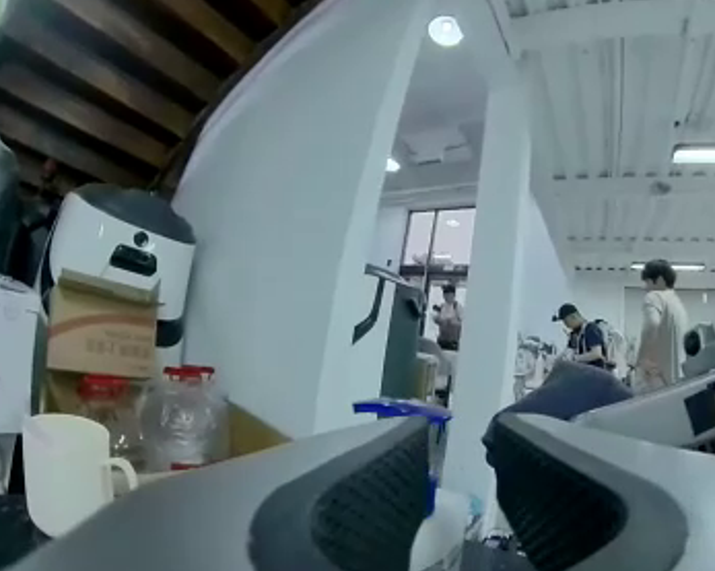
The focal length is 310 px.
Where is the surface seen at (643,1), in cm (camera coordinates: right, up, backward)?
(133.8, 151.6, -77.1)

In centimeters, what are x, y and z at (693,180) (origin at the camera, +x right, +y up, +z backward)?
(314.2, 102.7, -175.2)

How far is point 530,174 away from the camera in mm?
2478

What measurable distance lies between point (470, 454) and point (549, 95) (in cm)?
240.8

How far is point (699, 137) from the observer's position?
1.339m

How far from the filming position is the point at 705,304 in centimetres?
248.5

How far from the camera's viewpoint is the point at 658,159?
1797 millimetres

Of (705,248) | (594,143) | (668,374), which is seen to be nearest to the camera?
(668,374)

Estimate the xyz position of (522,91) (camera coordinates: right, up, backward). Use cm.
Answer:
(93.2, 120.0, -150.0)

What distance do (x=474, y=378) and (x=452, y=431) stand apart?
285mm

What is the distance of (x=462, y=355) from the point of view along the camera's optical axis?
55.49 inches

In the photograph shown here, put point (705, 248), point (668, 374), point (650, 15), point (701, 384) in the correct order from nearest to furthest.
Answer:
point (701, 384) → point (650, 15) → point (668, 374) → point (705, 248)

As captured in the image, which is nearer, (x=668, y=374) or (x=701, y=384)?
(x=701, y=384)

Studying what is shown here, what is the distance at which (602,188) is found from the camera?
241.7 centimetres

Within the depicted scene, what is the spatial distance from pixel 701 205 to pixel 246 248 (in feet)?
13.689

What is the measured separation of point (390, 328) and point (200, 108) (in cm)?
162.0

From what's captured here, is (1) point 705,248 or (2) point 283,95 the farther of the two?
(1) point 705,248

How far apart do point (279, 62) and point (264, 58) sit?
16.0 cm

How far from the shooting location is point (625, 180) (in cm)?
223.2

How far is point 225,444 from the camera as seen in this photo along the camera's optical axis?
94.0cm

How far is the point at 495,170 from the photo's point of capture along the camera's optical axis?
4.936ft

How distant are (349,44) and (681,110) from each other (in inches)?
92.19

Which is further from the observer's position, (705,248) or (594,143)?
(705,248)
